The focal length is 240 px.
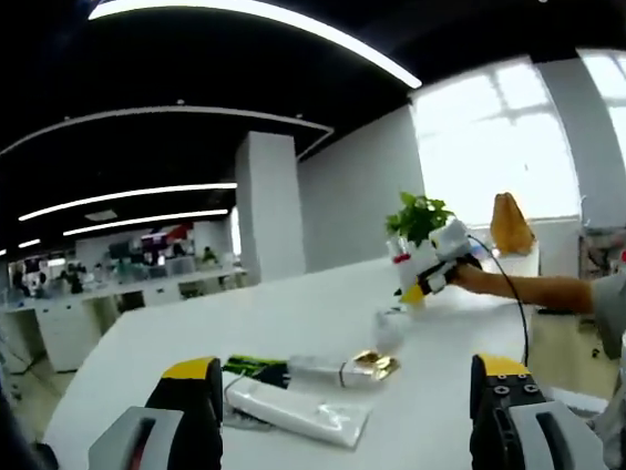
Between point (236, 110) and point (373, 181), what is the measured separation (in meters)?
1.937

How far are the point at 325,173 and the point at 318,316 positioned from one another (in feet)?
11.061

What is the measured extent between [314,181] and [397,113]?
185.0 centimetres

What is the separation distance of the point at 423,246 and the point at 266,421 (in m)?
1.001

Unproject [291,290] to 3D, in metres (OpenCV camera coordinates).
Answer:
(-0.085, 0.218, 0.902)

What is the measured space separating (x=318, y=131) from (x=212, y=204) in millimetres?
3247

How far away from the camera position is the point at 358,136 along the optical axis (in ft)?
10.000

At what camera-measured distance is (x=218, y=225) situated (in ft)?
17.211

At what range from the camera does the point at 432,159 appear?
2270mm

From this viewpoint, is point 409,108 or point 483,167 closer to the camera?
point 483,167

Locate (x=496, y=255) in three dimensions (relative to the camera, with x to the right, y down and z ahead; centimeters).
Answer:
(93.1, 8.9, 92.8)

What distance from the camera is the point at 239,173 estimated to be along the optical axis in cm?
315.6

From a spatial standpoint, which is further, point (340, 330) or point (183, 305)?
point (183, 305)

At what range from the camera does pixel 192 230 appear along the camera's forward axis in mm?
4863

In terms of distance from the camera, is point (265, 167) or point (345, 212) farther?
point (345, 212)

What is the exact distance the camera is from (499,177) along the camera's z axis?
169.0 cm

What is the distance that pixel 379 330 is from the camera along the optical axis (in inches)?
15.51

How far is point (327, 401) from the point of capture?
0.652ft

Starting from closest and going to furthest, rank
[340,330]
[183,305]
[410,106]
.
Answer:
[340,330] → [183,305] → [410,106]

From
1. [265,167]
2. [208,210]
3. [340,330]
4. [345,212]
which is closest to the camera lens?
[340,330]

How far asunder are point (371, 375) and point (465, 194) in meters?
2.387

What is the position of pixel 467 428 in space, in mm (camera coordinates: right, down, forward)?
(127, 166, 116)

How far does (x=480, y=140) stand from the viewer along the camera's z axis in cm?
179.1
